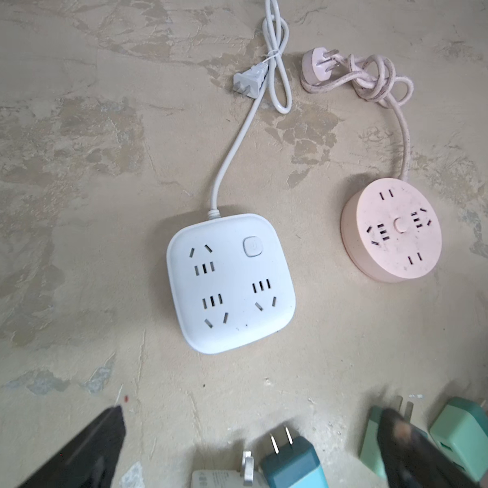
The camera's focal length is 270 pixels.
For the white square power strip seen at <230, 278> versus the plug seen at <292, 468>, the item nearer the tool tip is the white square power strip.
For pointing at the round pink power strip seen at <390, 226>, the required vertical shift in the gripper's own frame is down.
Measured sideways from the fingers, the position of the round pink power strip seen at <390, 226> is 14 cm right.
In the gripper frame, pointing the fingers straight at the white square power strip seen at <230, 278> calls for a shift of 1 cm left and 4 cm down.
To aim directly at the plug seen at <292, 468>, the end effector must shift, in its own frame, down.
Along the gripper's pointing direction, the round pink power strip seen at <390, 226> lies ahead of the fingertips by 19 cm.
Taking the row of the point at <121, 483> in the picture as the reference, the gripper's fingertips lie above it.
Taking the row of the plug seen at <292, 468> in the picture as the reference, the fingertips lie above it.
